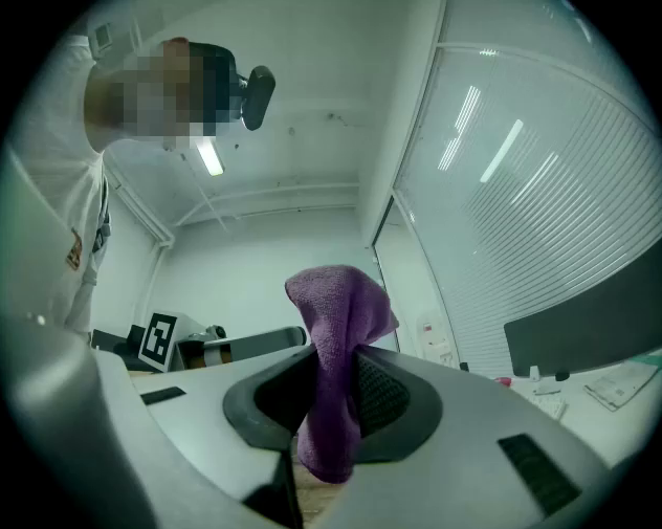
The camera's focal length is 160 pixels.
* **cloth position in the image:** x=336, y=359
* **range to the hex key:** no hex key in view
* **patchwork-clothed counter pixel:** not in frame
